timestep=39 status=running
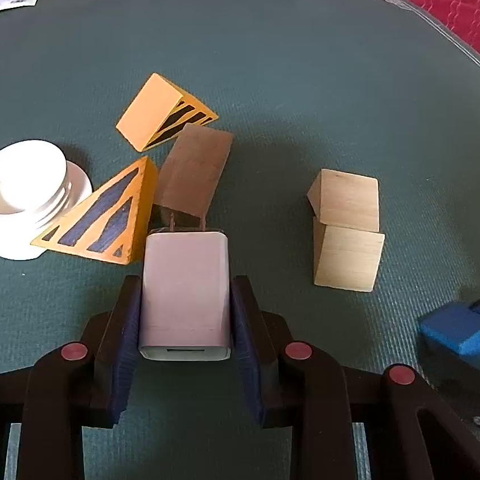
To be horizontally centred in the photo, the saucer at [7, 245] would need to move right.
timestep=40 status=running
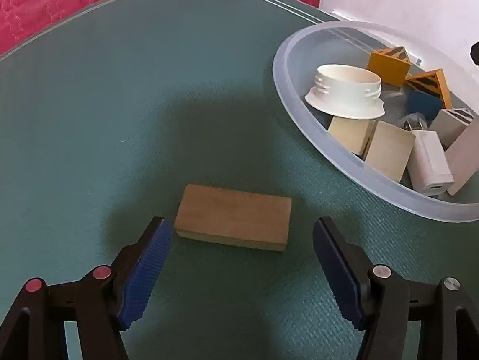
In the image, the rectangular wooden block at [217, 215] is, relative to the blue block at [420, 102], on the left.
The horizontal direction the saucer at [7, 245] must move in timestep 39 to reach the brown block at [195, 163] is right.
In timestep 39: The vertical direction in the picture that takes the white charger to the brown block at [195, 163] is up.
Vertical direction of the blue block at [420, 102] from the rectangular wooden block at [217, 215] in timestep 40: up
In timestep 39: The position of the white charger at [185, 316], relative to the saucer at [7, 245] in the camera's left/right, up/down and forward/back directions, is 8.4 cm right, 1.5 cm down and 3.9 cm back.
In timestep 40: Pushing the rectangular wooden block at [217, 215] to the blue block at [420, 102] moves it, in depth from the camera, farther
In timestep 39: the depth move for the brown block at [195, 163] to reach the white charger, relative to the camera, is closer
